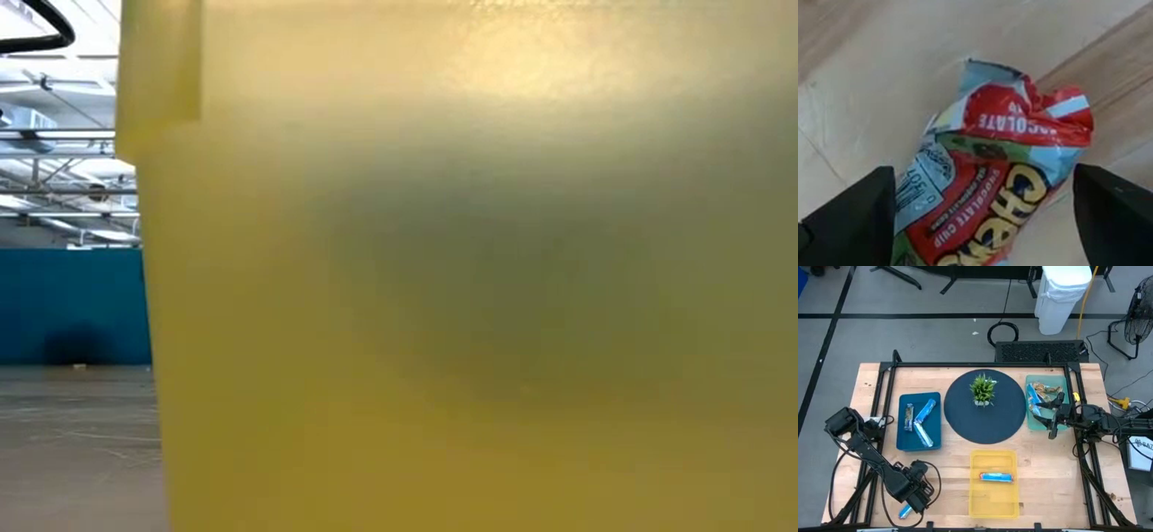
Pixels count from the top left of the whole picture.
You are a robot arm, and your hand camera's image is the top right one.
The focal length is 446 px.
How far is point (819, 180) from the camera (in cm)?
13.4
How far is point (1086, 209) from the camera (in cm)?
9.6
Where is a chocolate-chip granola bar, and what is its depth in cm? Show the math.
Position in the image: (971, 198)
Edges: (905, 172), (1013, 237)
Span in the image = sqrt((1013 - 905)^2 + (237 - 172)^2) = 126 px
Actual span: about 2.8 cm
Depth = focal length * actual span / span in the image = 446 * 2.8 / 126 = 9.9 cm
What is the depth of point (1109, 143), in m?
0.117
